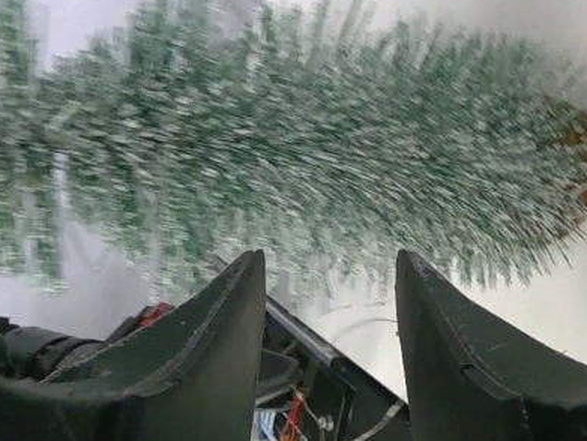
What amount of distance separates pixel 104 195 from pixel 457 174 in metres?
0.14

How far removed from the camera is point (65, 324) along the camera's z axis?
805 mm

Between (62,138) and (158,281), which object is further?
(158,281)

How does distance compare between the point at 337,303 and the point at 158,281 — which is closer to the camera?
the point at 158,281

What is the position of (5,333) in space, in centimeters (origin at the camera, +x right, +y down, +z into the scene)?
(-17.8, 7.0, 37.8)

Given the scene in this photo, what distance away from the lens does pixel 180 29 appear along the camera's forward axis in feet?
0.64

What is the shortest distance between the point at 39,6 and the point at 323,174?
0.61m

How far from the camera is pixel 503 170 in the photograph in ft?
0.86

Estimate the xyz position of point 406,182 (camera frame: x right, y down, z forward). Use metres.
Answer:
(0.046, -0.016, 0.236)

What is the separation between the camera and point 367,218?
234mm

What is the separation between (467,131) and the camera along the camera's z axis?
0.813 ft

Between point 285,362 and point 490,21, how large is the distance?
273 mm

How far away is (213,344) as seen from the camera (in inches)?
3.56

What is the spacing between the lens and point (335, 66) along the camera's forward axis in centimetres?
21.7

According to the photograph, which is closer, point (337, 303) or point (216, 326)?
point (216, 326)

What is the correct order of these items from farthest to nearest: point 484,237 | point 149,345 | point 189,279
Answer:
point 484,237, point 189,279, point 149,345

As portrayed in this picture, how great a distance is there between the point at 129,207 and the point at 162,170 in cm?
1.6

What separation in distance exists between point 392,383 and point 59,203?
346 mm

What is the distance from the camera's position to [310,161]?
21.4 cm

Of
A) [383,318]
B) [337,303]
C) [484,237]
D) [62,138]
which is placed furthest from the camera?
[337,303]

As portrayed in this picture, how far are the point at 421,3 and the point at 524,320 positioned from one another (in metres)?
0.27

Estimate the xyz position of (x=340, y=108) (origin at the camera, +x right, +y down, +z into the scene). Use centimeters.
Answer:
(1.7, -4.2, 21.6)

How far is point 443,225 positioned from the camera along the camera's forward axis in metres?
0.25
